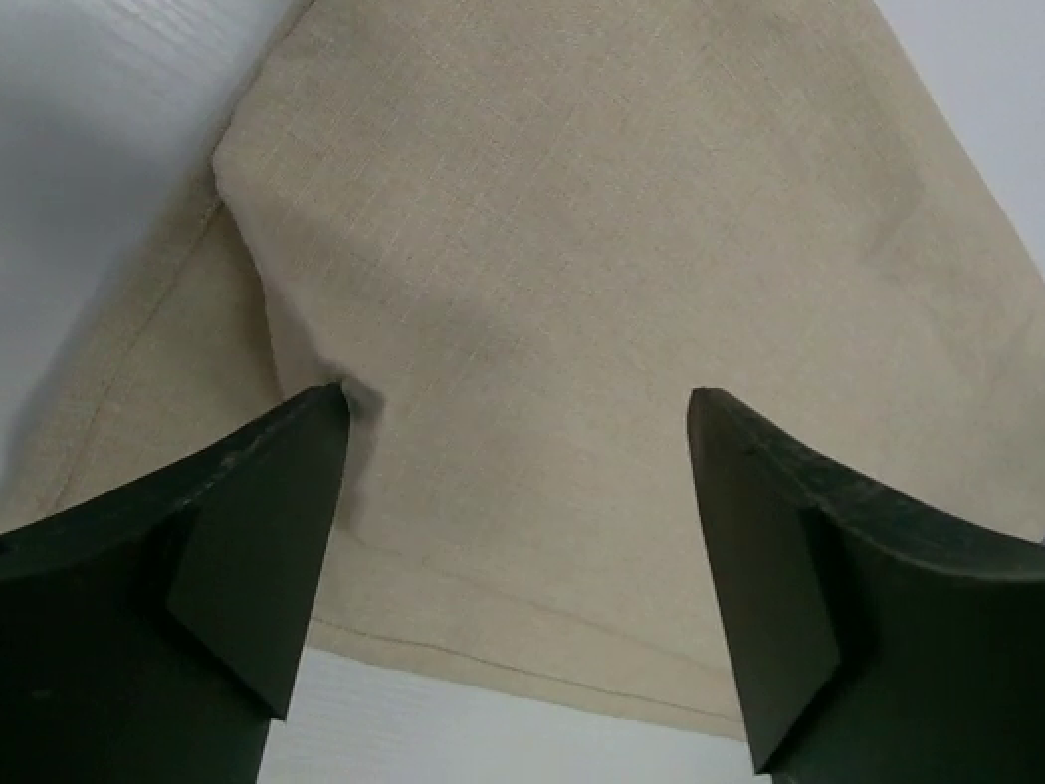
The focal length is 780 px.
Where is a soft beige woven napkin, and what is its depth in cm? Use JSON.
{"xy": [596, 152], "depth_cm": 22.3}
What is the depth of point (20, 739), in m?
0.06
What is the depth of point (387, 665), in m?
0.23
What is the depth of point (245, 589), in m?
0.10
